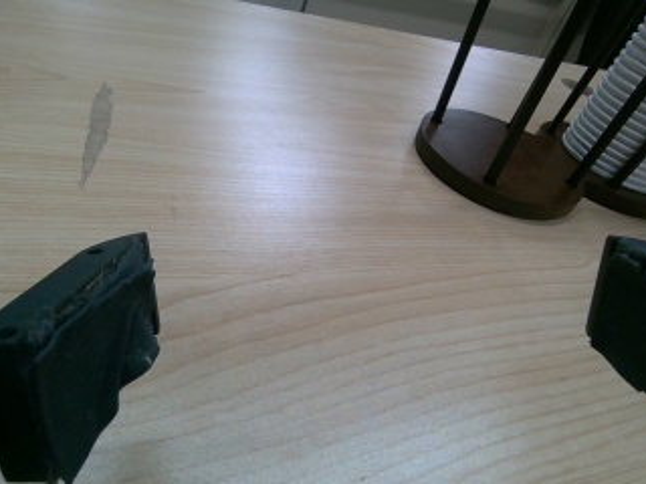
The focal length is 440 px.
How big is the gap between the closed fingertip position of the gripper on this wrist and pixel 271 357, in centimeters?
4.9

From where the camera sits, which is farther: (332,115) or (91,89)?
(332,115)

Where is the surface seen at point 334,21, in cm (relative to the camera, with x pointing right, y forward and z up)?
(1.1, 43.8, 22.2)

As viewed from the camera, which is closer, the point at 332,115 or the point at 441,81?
the point at 332,115

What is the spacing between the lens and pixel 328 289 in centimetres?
16.9

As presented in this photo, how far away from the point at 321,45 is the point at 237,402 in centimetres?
32.7

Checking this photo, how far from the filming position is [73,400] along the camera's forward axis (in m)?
0.063

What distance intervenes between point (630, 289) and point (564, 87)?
0.482m

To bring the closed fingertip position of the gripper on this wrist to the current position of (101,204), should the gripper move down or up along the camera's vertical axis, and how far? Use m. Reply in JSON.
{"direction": "up", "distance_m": 0.022}

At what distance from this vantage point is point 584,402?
158mm

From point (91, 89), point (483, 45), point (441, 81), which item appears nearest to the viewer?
point (91, 89)

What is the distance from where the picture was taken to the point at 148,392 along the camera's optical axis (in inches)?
4.87

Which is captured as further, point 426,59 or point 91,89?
point 426,59

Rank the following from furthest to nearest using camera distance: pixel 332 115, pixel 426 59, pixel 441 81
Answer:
pixel 426 59
pixel 441 81
pixel 332 115

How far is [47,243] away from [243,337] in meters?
0.077

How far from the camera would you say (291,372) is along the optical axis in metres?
0.139

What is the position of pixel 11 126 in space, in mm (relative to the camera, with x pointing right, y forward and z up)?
(-139, 194, 52)

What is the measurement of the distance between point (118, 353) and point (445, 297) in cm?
13.7

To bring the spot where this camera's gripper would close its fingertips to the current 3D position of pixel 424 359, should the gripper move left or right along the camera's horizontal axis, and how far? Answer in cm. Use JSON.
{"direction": "right", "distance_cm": 2.6}

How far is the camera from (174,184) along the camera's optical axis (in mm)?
192

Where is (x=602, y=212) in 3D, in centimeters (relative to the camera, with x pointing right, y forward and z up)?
(17.7, 27.4, 1.9)

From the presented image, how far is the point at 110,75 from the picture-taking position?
248 mm

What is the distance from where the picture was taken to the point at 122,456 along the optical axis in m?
0.110

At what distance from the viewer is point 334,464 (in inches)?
4.77

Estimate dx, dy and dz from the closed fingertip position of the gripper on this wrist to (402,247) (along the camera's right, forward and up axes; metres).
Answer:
(0.026, 0.085, 0.005)

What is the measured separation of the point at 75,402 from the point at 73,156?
0.515ft

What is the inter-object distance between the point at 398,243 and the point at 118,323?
145mm
